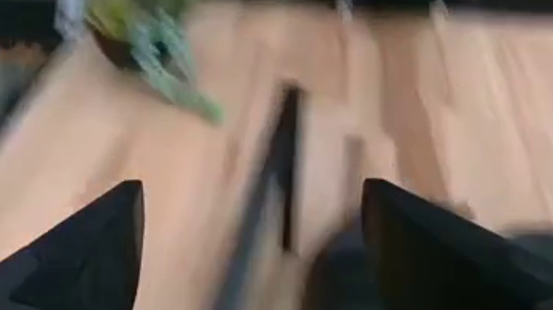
What is the separation between the fingertips and the small potted plant near (134, 15)?
Answer: 16.9in
